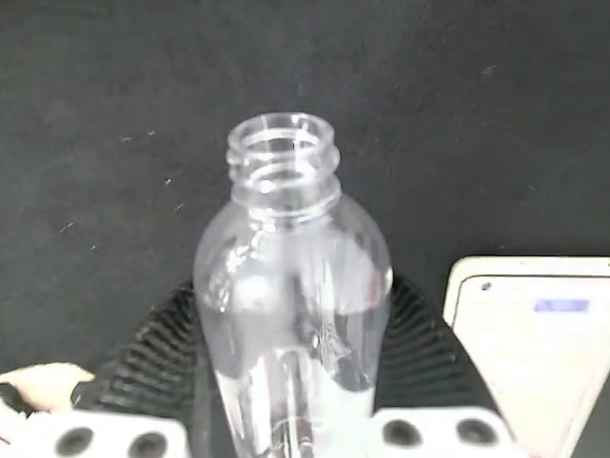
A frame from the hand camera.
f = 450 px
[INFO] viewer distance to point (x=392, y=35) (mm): 149
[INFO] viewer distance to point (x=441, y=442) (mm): 75
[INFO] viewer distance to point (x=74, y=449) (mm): 74
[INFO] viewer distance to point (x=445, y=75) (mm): 154
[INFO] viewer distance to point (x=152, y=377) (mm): 91
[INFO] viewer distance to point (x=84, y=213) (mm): 188
